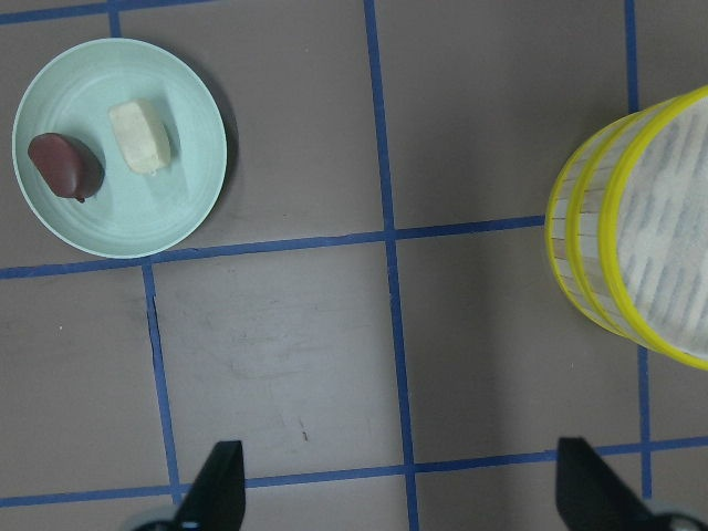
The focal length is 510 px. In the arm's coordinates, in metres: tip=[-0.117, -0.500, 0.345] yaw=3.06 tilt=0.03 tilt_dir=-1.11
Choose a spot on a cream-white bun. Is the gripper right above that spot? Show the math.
Cream-white bun: pixel (142, 135)
Going straight down, the gripper lands at: (374, 296)
Offset right in the image ≈ -0.205 m
Offset up in the image ≈ 0.150 m
Image right, in the arm's axes = (cos(yaw), sin(yaw)) = (cos(3.06), sin(3.06)) = (-0.997, 0.082)
Image up, in the arm's axes = (-sin(yaw), cos(yaw)) = (-0.082, -0.997)
Move = offset right * image right + offset up * image up = -0.205 * (-0.997, 0.082) + 0.150 * (-0.082, -0.997) = (0.192, -0.166) m
New position = tip + move = (-0.117, -0.500) + (0.192, -0.166) = (0.075, -0.666) m
Length of the move = sqrt(0.192^2 + (-0.166)^2) = 0.254 m
Lined up (within 0.02 m)? 0.254 >= 0.02, so no
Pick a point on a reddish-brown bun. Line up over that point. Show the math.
Reddish-brown bun: pixel (63, 166)
Going straight down, the gripper lands at: (374, 296)
Offset right in the image ≈ -0.279 m
Offset up in the image ≈ 0.125 m
Image right, in the arm's axes = (cos(yaw), sin(yaw)) = (cos(3.06), sin(3.06)) = (-0.997, 0.082)
Image up, in the arm's axes = (-sin(yaw), cos(yaw)) = (-0.082, -0.997)
Move = offset right * image right + offset up * image up = -0.279 * (-0.997, 0.082) + 0.125 * (-0.082, -0.997) = (0.268, -0.148) m
New position = tip + move = (-0.117, -0.500) + (0.268, -0.148) = (0.151, -0.648) m
Length of the move = sqrt(0.268^2 + (-0.148)^2) = 0.306 m
Already lined up (within 0.02 m)? 0.306 >= 0.02, so no
